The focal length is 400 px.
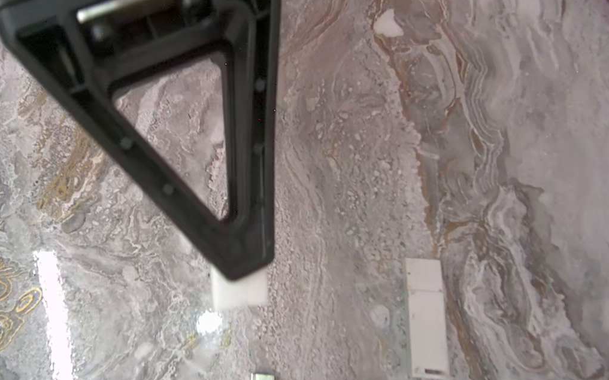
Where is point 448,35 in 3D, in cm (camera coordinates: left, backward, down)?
(-8.8, -28.7, -9.3)

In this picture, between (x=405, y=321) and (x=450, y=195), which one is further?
(x=450, y=195)

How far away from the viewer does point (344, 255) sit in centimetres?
23.1

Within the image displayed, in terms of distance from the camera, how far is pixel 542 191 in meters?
0.257

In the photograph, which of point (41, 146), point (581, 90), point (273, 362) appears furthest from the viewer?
point (581, 90)

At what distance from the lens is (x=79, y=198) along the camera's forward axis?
22.4cm

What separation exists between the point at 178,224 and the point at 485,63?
24.3 cm

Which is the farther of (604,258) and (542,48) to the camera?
(542,48)

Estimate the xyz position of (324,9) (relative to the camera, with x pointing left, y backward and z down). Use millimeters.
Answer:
(-10, -286, -114)

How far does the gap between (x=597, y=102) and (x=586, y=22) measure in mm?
55

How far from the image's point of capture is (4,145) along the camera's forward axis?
0.752 ft

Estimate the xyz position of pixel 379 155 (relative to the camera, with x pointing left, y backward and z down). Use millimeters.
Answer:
(-41, -253, -18)

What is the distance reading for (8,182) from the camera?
222 mm

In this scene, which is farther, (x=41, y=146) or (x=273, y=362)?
(x=41, y=146)

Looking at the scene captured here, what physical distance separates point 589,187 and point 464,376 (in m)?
0.125

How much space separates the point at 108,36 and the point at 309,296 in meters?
0.169

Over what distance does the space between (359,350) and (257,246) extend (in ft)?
0.415

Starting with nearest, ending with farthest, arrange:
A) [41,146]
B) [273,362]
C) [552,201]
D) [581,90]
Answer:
[273,362]
[41,146]
[552,201]
[581,90]

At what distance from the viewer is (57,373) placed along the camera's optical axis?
191mm

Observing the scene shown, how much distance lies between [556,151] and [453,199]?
0.220 feet

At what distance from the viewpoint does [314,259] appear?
0.749 ft

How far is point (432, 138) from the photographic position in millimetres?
261

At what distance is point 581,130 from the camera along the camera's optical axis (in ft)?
0.894
